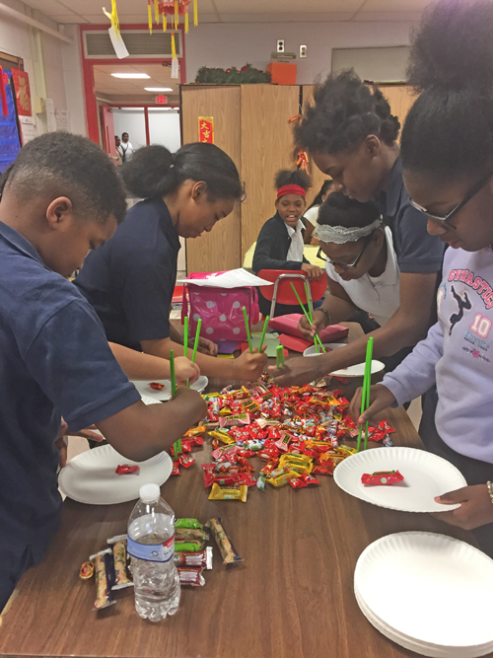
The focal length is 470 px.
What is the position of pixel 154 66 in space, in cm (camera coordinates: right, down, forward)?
(-144, -410, 743)

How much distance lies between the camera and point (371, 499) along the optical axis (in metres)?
0.94

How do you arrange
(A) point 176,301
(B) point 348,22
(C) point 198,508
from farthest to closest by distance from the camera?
1. (B) point 348,22
2. (A) point 176,301
3. (C) point 198,508

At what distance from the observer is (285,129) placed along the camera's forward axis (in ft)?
16.9

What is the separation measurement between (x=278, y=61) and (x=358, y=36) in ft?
3.32

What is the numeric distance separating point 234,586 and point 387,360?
4.50ft

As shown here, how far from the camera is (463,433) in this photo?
41.6 inches

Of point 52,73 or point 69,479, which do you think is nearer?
point 69,479

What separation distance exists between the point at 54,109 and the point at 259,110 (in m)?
2.57

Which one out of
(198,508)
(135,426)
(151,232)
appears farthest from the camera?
(151,232)

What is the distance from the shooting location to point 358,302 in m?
1.96

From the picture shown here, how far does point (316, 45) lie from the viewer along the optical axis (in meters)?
5.54

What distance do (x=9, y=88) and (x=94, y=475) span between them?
4921 mm

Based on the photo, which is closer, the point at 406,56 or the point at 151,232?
the point at 406,56

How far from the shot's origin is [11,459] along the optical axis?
0.86m

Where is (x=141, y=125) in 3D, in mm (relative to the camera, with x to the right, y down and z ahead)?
(-3203, -6196, 14477)

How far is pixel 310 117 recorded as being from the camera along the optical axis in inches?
63.1

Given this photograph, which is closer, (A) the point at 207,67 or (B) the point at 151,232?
(B) the point at 151,232

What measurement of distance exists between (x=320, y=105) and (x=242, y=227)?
3.89 metres

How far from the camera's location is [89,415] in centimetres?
76

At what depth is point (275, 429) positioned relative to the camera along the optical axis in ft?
4.20

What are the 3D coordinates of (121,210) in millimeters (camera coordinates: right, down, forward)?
(-267, -253, 1015)

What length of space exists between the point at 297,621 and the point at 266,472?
15.2 inches
